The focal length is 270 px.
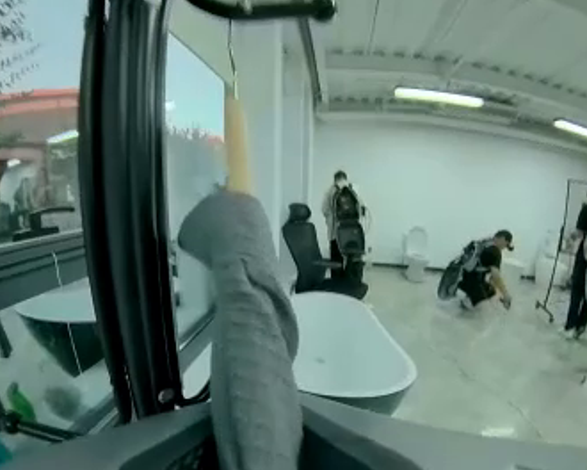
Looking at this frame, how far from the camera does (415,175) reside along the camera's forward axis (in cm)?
425.1

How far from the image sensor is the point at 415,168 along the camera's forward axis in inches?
166.87

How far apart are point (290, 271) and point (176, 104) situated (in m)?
1.819

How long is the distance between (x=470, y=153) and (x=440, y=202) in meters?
0.956

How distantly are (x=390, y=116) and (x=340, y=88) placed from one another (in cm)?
88.8

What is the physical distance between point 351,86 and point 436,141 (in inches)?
64.58

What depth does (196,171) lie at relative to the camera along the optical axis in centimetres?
114.1

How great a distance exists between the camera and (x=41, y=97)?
41.3 centimetres

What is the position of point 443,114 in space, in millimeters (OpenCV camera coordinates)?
(2382, -1917, 3898)

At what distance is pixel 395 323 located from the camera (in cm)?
252.8

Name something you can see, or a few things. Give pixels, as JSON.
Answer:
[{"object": "grey robe", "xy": [248, 321]}]

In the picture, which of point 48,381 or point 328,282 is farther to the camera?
point 328,282

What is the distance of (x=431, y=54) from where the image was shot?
2.650 meters

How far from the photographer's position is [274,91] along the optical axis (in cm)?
144.7

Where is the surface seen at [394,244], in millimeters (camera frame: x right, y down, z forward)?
(1699, 145, 4450)

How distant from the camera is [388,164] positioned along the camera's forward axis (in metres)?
4.302

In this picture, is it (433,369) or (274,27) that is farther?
(433,369)

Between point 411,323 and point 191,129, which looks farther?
point 411,323
